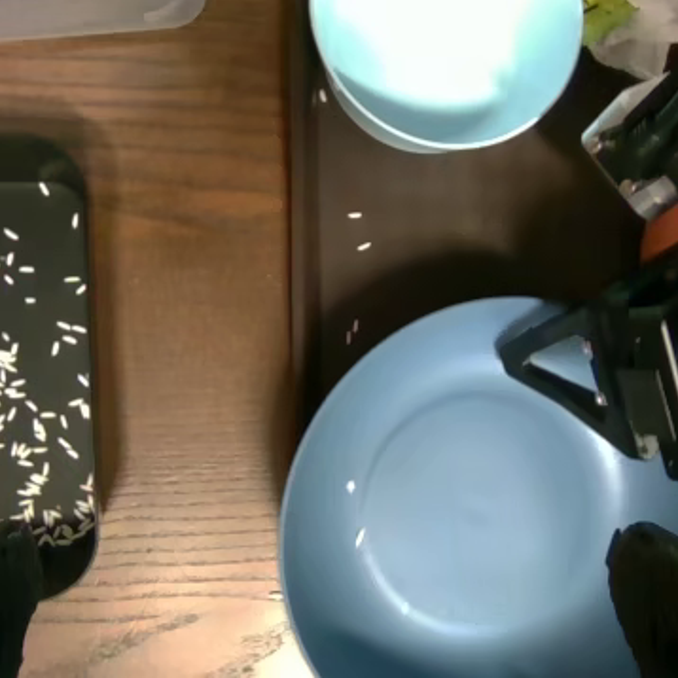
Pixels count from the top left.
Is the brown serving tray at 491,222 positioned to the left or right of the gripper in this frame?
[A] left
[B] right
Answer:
B
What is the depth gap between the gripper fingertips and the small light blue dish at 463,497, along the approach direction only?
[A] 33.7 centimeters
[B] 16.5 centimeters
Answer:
B
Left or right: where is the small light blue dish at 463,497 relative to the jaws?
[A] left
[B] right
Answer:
B
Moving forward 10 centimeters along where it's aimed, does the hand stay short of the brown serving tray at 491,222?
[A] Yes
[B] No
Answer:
A
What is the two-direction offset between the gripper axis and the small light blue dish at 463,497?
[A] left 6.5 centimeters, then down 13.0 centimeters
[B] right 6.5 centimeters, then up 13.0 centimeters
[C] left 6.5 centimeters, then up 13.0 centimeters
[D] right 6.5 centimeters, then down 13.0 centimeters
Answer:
D
